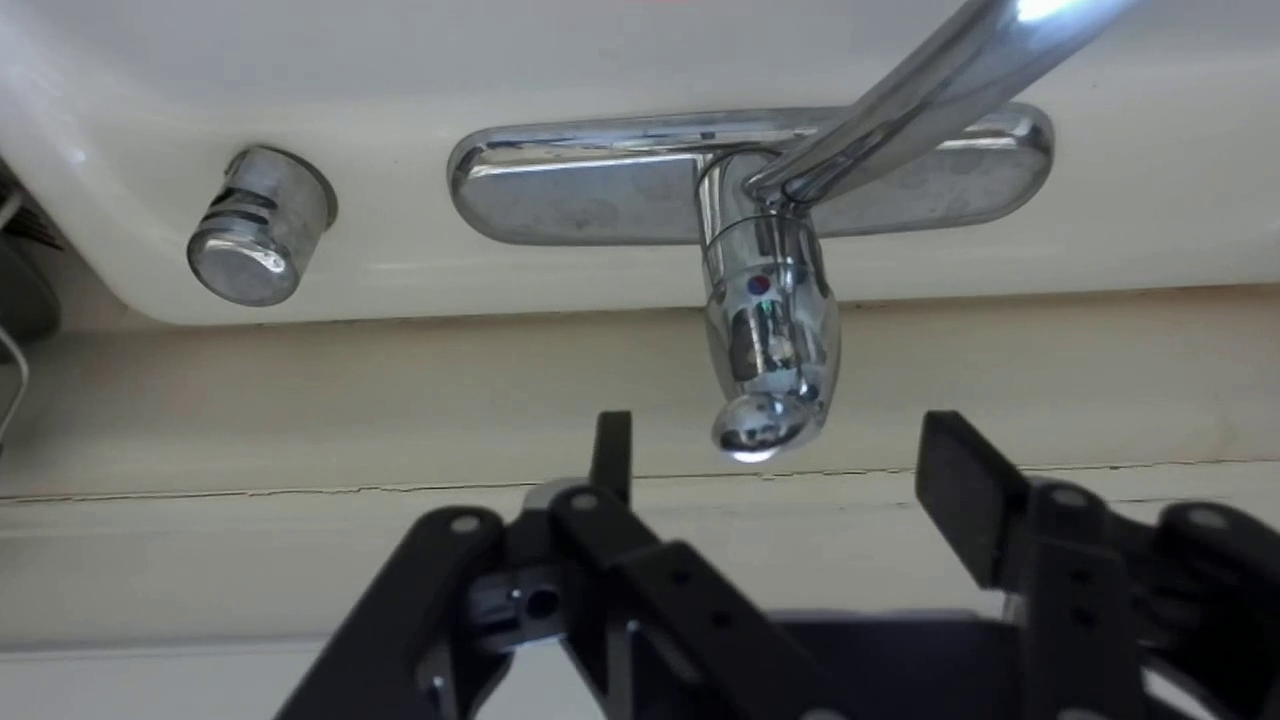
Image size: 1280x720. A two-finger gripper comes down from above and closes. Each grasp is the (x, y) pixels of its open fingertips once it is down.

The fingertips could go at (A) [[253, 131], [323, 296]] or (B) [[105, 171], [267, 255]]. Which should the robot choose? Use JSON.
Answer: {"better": "A", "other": "finger_hits_object"}

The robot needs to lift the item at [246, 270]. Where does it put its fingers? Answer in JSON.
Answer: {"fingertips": [[188, 179], [341, 261]]}

